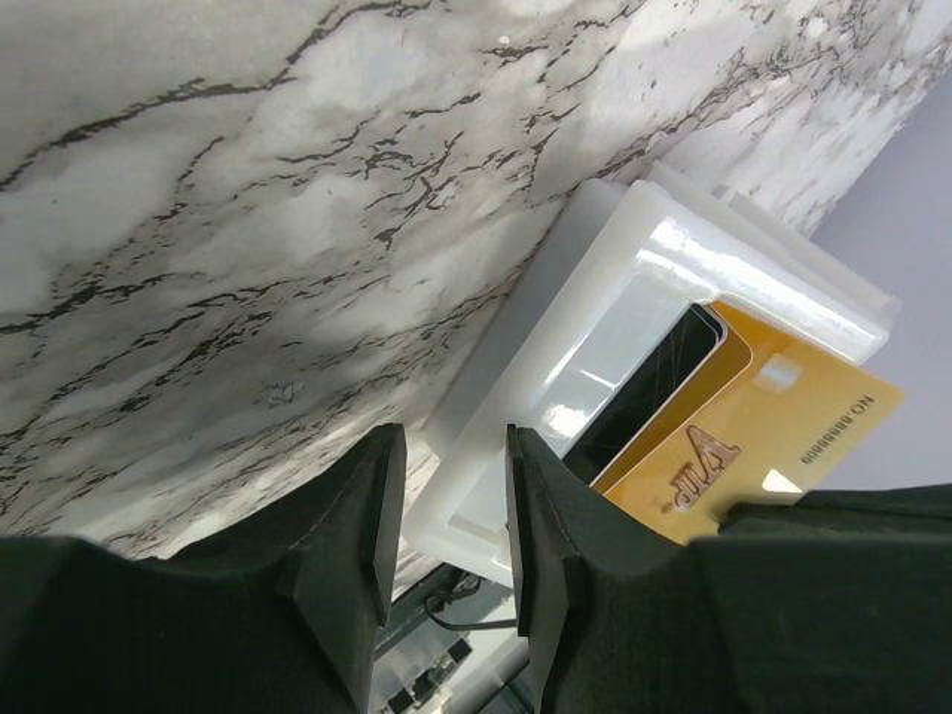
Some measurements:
Sideways move to line up with the gold credit card located at [768, 415], please. Answer in cm. Leave out the unit. Use signs: + is right.
Answer: 8.0
